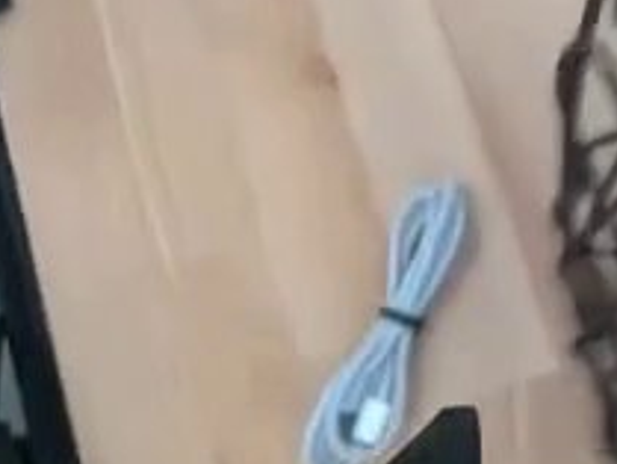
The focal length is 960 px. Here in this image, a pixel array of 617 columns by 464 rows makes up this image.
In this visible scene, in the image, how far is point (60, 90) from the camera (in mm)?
444

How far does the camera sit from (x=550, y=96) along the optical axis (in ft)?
1.148

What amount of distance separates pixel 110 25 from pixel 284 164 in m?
0.108

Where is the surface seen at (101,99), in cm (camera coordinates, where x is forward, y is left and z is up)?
(43.4, 8.5, 5.6)

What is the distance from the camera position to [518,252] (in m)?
0.344

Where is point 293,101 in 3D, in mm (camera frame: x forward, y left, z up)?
(395, 4, 51)

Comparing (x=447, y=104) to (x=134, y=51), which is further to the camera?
(x=134, y=51)

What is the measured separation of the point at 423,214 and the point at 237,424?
0.108 meters

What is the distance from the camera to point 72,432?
40.8cm

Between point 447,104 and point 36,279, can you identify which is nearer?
point 447,104

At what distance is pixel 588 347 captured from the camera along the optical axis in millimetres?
326

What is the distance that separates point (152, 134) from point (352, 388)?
0.142 meters

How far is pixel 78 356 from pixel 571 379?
0.202 metres

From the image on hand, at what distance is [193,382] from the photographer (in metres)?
0.389

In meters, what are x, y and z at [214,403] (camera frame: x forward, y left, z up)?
(0.384, 0.035, -0.067)

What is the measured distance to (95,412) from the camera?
40.4 centimetres

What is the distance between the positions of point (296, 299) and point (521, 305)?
0.289 feet

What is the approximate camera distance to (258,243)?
0.389 m

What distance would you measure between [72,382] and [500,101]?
0.676ft

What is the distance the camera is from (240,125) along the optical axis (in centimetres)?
40.3
